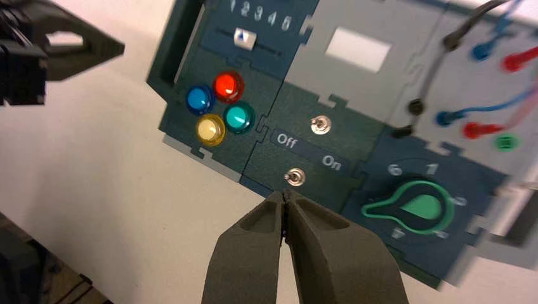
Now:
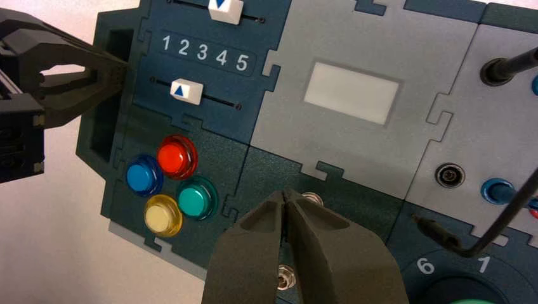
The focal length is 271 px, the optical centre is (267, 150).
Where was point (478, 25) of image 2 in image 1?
[445, 11]
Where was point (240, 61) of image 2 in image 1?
[286, 20]
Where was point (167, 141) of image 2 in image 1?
[223, 74]
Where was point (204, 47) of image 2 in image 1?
[260, 8]
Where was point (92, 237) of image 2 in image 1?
[128, 167]
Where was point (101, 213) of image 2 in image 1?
[159, 128]
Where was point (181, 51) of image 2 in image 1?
[242, 10]
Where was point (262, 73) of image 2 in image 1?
[300, 31]
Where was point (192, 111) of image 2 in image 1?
[244, 54]
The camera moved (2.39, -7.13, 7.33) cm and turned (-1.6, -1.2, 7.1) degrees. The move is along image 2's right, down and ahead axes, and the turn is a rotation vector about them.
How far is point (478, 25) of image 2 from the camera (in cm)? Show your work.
In image 1: (445, 11)
Lens distortion: small
Corrected for the turn = (445, 11) rotated by (1.6, 1.2, -7.1) degrees = (436, -23)
Disparity in y = -23 − 25 = -48 px
Pixels from centre = -23 − 150 = -173 px
Depth = (focal length × move down − pixels from centre × move ahead) ÷ disparity = (271 × (-7.13) − (-173) × 7.33) ÷ (-48) = (-1932.23 − (-1268.09)) ÷ (-48) = -664.14 ÷ (-48) = 13.8 cm
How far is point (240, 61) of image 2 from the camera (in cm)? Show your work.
In image 1: (286, 20)
Lens distortion: small
Corrected for the turn = (286, 20) rotated by (1.6, 1.2, -7.1) degrees = (275, 9)
Disparity in y = 9 − 61 = -52 px
Pixels from centre = 9 − 150 = -141 px
Depth = (focal length × move down − pixels from centre × move ahead) ÷ disparity = (271 × (-7.13) − (-141) × 7.33) ÷ (-52) = (-1932.23 − (-1033.53)) ÷ (-52) = -898.7 ÷ (-52) = 17.3 cm
